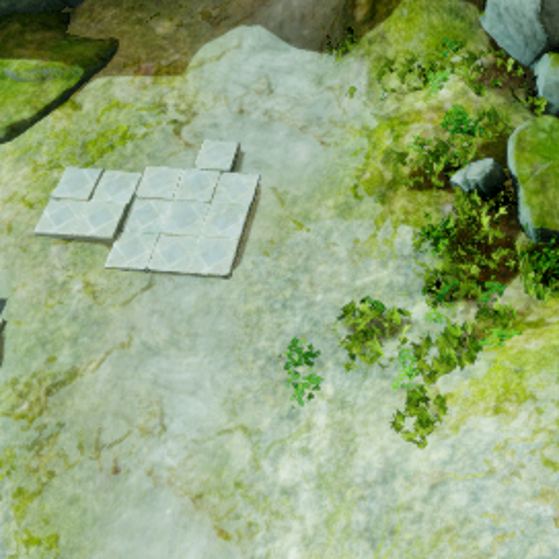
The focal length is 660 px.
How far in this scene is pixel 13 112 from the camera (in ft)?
52.1

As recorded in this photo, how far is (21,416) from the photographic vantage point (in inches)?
498

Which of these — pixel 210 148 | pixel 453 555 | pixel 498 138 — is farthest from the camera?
pixel 210 148

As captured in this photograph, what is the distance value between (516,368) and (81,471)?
23.4 feet

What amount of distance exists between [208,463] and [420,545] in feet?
13.5

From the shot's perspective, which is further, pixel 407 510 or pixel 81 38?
pixel 81 38

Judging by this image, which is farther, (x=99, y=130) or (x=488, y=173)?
(x=99, y=130)

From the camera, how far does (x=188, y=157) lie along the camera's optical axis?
14.7 metres

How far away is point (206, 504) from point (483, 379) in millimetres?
4646

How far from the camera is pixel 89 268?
13.7 meters

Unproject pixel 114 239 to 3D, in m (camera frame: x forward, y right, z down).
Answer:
(13.74, -3.00, -0.88)

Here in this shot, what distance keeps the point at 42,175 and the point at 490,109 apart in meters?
9.45

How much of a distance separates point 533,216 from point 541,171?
940 millimetres

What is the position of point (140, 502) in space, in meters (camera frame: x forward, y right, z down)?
(11.40, -1.93, 3.31)

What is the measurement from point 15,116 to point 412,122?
874 cm

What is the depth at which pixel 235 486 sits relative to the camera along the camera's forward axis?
428 inches

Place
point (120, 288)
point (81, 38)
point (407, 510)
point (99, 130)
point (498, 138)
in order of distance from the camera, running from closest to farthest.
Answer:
point (407, 510) < point (498, 138) < point (120, 288) < point (99, 130) < point (81, 38)

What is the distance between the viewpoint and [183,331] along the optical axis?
12.7 metres

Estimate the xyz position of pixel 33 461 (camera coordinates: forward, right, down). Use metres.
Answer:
(12.16, -3.68, 2.77)

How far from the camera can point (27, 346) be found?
13.2m

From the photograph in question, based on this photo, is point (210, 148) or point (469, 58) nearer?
point (469, 58)

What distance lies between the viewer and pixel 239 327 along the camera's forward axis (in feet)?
40.9

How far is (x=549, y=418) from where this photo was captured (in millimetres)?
7560
